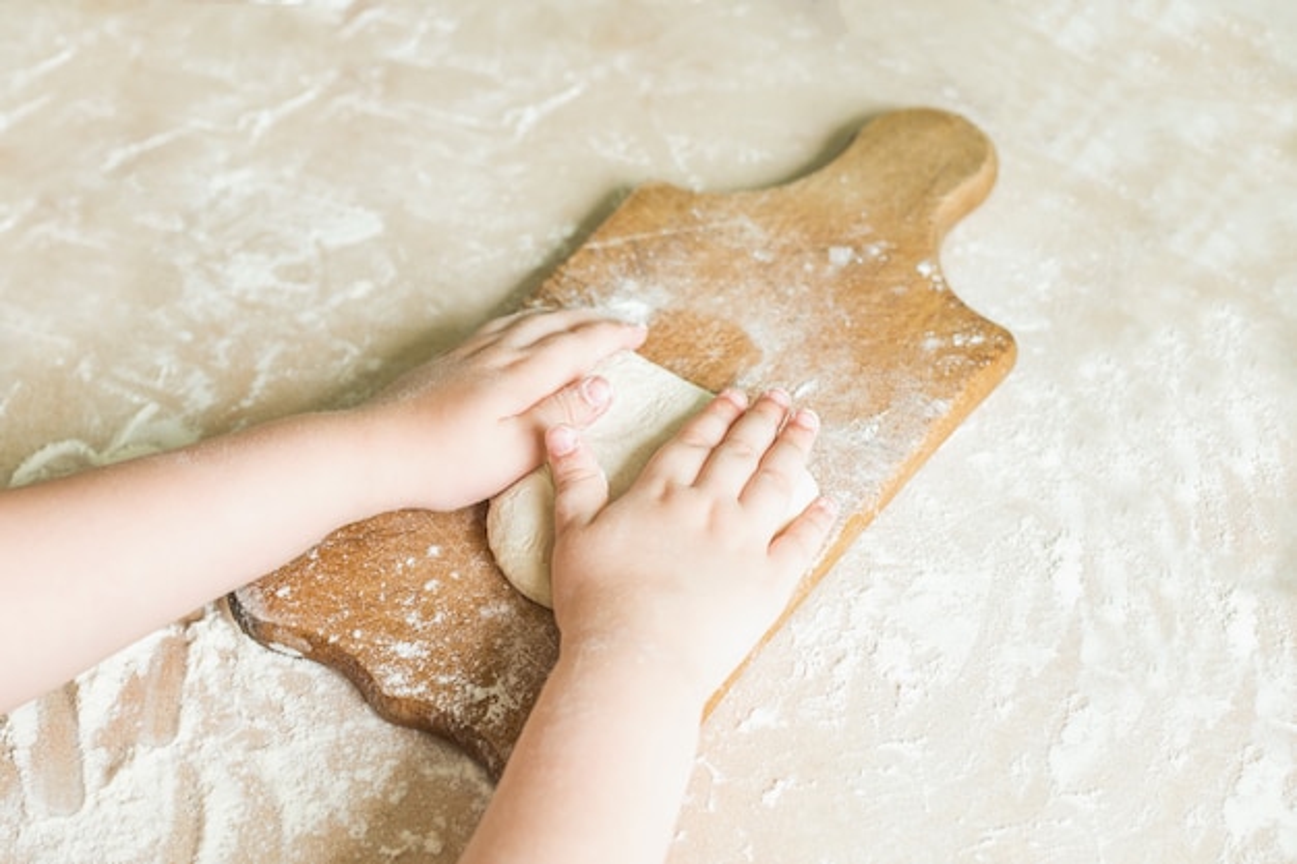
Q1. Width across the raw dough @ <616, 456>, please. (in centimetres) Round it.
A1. About 7 centimetres.

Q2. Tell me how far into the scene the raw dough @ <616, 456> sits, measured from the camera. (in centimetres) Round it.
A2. It's about 64 centimetres away.

